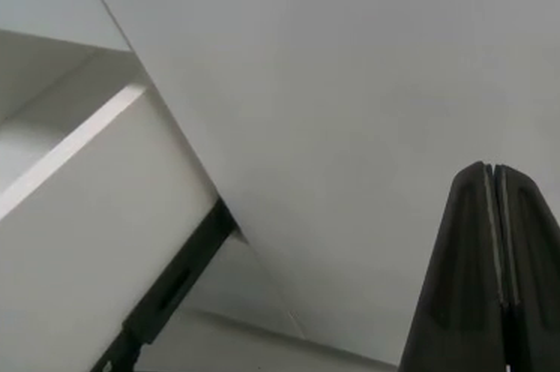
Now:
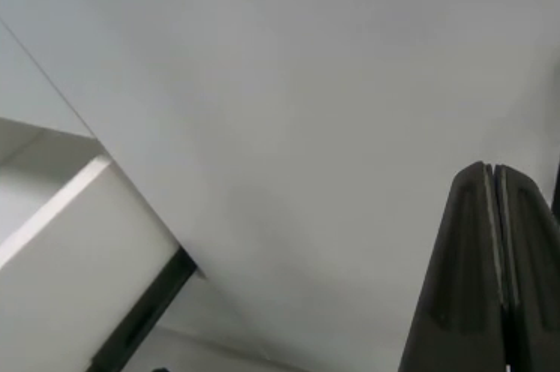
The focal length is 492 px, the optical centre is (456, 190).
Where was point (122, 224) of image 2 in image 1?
[156, 167]
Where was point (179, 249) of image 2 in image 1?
[218, 202]
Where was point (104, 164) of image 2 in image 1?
[138, 92]
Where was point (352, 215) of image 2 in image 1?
[443, 132]
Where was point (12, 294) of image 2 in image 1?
[35, 236]
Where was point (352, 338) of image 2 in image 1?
[407, 307]
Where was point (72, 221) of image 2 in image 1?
[103, 155]
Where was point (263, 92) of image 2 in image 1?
out of view
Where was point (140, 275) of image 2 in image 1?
[175, 230]
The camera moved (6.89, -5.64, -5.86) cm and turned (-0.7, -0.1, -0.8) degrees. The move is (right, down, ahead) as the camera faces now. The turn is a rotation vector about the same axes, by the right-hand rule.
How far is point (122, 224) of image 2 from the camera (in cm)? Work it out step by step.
Same point in image 1: (156, 167)
Lens distortion: small
With the camera's turn undone = (156, 167) rotated by (0.7, 0.1, 0.8) degrees = (157, 157)
Disparity in y = 157 - 224 = -67 px
Pixels from centre = 157 - 190 = -33 px
Depth = (focal length * move down - pixels from centre * move ahead) / disparity = (492 * (-5.64) - (-33) * (-5.86)) / (-67) = (-2774.88 - 193.38) / (-67) = -2968.26 / (-67) = 44.3 cm
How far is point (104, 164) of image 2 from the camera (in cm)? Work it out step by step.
Same point in image 1: (138, 92)
Lens distortion: small
With the camera's turn undone = (138, 92) rotated by (0.7, 0.1, 0.8) degrees = (140, 81)
Disparity in y = 81 - 164 = -83 px
Pixels from centre = 81 - 190 = -109 px
Depth = (focal length * move down - pixels from centre * move ahead) / disparity = (492 * (-5.64) - (-109) * (-5.86)) / (-83) = (-2774.88 - 638.74) / (-83) = -3413.62 / (-83) = 41.1 cm
